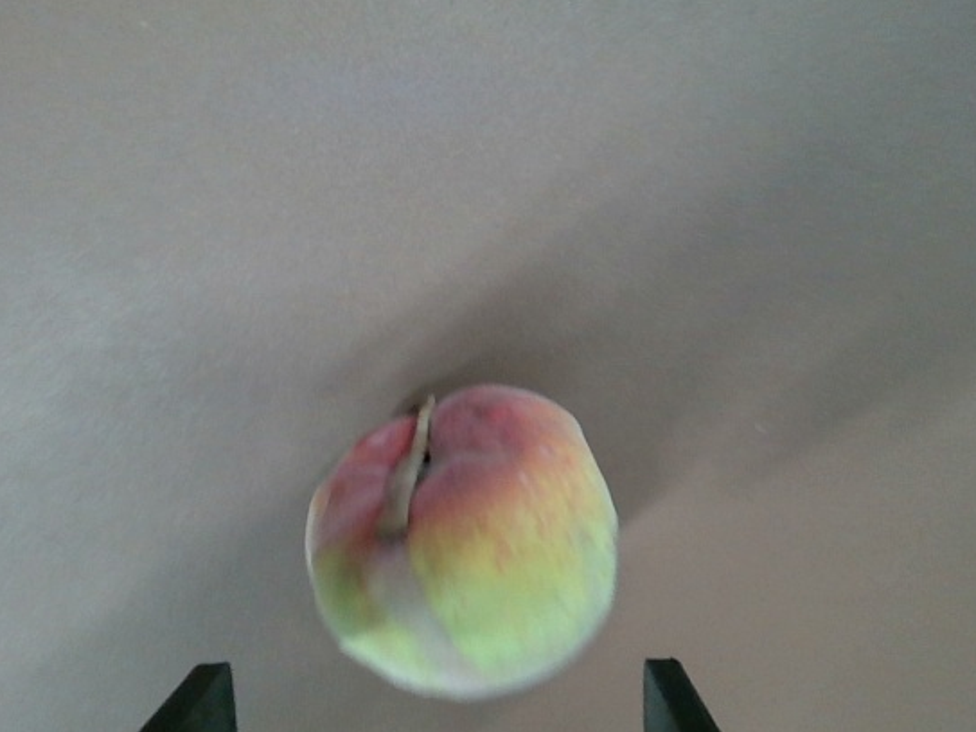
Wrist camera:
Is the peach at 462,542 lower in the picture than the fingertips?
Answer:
no
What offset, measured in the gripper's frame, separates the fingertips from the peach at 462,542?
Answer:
right: 0.6 cm, up: 3.6 cm, back: 1.3 cm
